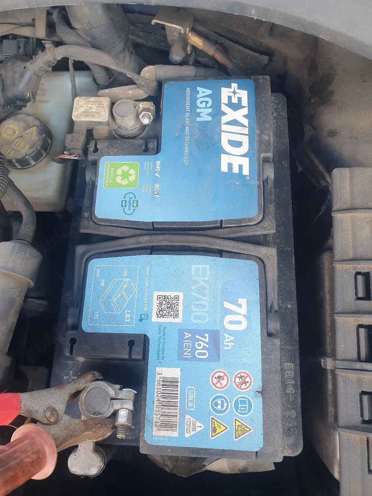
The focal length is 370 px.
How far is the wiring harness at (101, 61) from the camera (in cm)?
33.6
